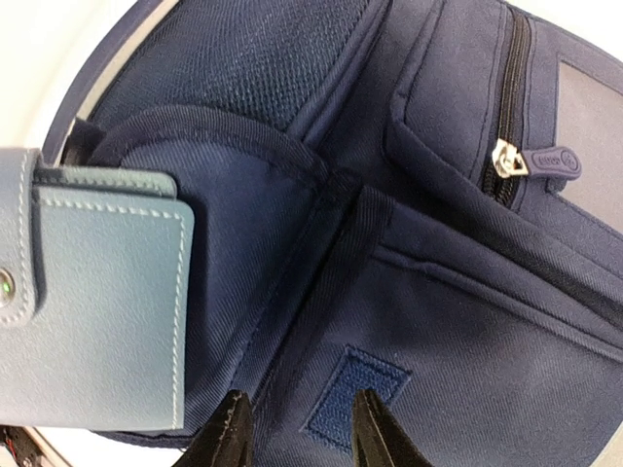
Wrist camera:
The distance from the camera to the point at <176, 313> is nine centimetres.
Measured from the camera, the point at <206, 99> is ten centimetres away.
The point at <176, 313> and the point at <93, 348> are three centimetres apart.
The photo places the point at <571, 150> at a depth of ten centimetres.
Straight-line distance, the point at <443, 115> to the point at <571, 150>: six centimetres.
